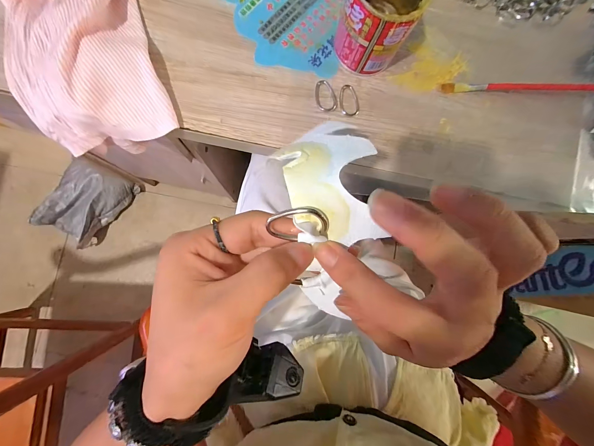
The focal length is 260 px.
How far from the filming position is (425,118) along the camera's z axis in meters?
0.280

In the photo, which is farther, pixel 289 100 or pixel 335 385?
pixel 335 385

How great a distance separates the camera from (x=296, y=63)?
270 millimetres

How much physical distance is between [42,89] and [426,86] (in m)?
0.361

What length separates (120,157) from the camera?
84.8 cm

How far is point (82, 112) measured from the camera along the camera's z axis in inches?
8.94

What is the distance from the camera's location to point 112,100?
0.231 metres

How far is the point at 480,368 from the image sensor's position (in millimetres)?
199

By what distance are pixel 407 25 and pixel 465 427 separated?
0.450 metres

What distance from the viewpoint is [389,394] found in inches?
12.22

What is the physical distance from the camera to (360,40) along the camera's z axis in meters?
0.234

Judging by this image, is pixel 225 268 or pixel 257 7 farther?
pixel 257 7

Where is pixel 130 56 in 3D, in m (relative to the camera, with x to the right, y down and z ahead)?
(-0.148, -0.147, 0.232)

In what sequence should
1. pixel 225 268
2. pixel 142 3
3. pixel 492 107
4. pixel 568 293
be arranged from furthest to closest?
pixel 568 293
pixel 492 107
pixel 142 3
pixel 225 268

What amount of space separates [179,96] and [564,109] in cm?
39.9

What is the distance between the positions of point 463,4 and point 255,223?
0.365 meters

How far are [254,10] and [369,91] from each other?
0.143m

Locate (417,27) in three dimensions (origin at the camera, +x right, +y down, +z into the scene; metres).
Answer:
(0.133, -0.216, 0.288)

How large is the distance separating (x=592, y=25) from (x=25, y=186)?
139.9 cm

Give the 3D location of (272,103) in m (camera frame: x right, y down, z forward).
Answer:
(-0.024, -0.120, 0.263)

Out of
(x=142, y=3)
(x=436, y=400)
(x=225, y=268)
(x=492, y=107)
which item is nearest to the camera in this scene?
(x=225, y=268)

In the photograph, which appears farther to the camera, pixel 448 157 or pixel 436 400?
pixel 436 400

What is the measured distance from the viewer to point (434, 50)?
28.8 centimetres
